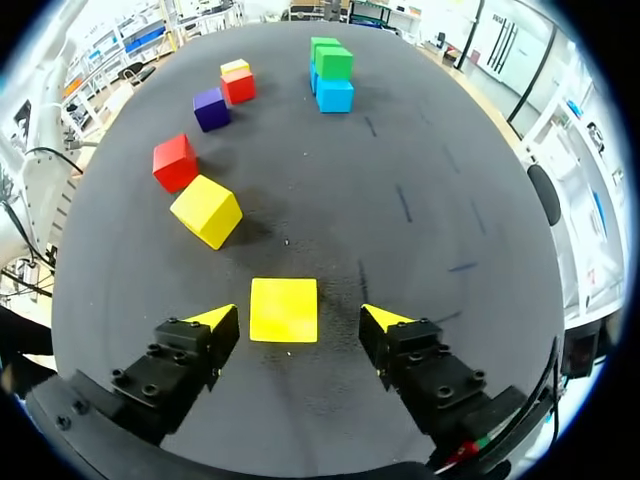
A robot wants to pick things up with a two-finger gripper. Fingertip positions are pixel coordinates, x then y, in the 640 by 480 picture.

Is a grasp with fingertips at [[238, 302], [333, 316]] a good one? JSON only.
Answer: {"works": true}

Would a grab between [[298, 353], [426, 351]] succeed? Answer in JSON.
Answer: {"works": false, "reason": "finger_hits_object"}

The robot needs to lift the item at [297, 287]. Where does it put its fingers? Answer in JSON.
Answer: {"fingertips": [[239, 309], [333, 311]]}

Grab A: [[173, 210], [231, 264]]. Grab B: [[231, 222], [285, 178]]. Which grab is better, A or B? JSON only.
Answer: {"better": "A", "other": "finger_hits_object"}

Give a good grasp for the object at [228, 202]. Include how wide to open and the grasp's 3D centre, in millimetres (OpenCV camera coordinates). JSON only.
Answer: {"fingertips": [[179, 267], [244, 175]], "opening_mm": 78, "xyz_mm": [-62, -10, 130]}

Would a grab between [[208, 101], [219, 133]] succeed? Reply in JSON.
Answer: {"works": true}

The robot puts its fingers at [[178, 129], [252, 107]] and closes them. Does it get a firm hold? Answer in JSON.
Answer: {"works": true}

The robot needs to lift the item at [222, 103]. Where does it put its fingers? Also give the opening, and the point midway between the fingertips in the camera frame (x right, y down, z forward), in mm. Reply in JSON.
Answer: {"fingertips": [[190, 124], [236, 106]], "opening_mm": 51, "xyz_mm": [-94, -119, 174]}

